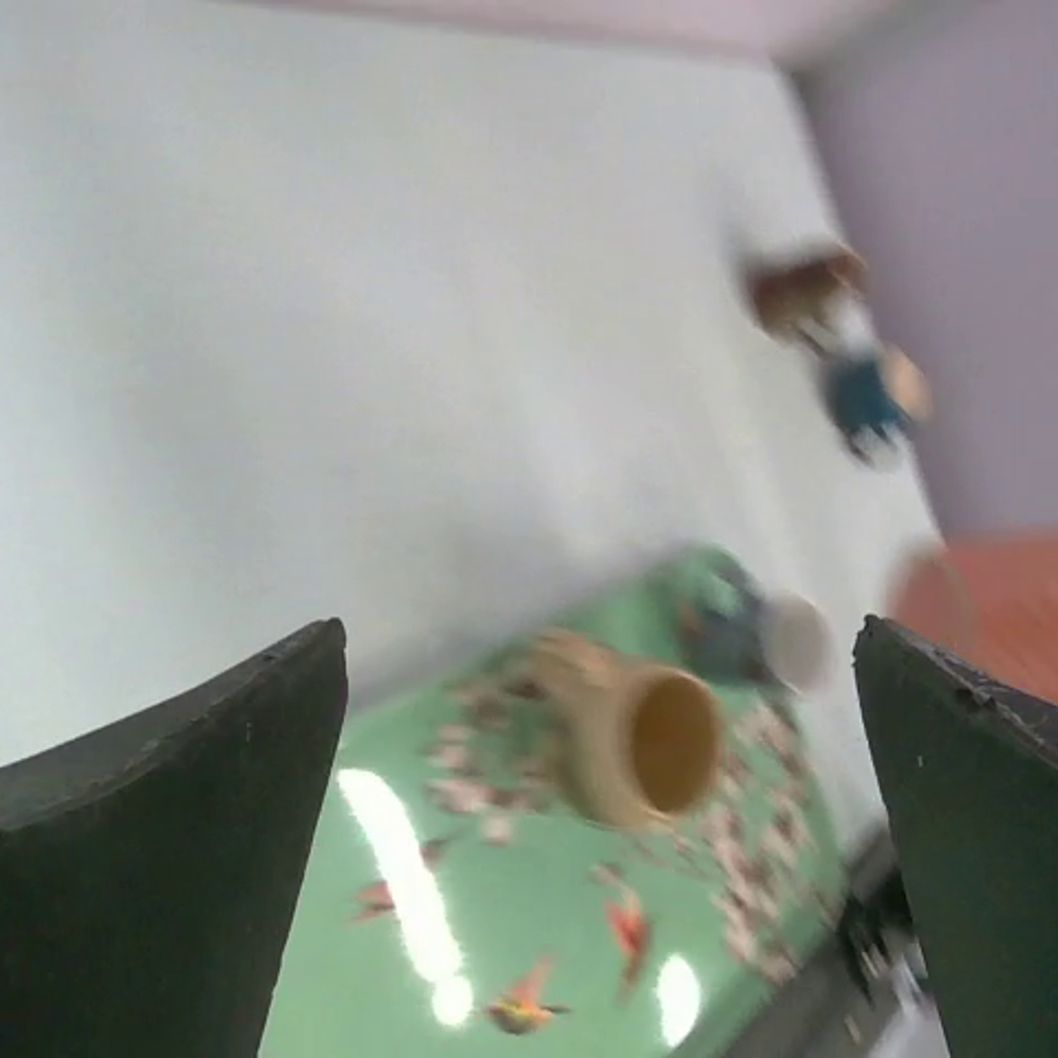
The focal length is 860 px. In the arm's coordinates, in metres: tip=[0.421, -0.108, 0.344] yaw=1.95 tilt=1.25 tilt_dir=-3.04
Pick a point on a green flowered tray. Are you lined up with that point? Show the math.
Green flowered tray: at (474, 920)
Going straight down, the gripper lands at: (158, 720)
Error right in the image ≈ 0.177 m
Error up in the image ≈ -0.105 m
Image right, in the arm's axes = (cos(yaw), sin(yaw)) = (cos(1.95), sin(1.95)) = (-0.370, 0.929)
Image up, in the arm's axes = (-sin(yaw), cos(yaw)) = (-0.929, -0.370)
Move = error right × image right + error up × image up = 0.177 × (-0.370, 0.929) + (-0.105) × (-0.929, -0.370) = (0.032, 0.203) m
Goal = tip + move = (0.421, -0.108) + (0.032, 0.203) = (0.453, 0.095) m
Length of the move = √(0.032² + 0.203²) = 0.206 m
Lined up (within 0.02 m)? 0.206 ≥ 0.02, so no
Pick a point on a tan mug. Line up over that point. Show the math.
Tan mug: at (660, 721)
Going straight down, the gripper lands at: (158, 720)
Error right in the image ≈ 0.276 m
Error up in the image ≈ 0.006 m
Image right, in the arm's axes = (cos(yaw), sin(yaw)) = (cos(1.95), sin(1.95)) = (-0.370, 0.929)
Image up, in the arm's axes = (-sin(yaw), cos(yaw)) = (-0.929, -0.370)
Move = error right × image right + error up × image up = 0.276 × (-0.370, 0.929) + 0.006 × (-0.929, -0.370) = (-0.108, 0.254) m
Goal = tip + move = (0.421, -0.108) + (-0.108, 0.254) = (0.313, 0.146) m
Length of the move = √((-0.108)² + 0.254²) = 0.276 m
Lined up already (within 0.02 m)? 0.276 ≥ 0.02, so no
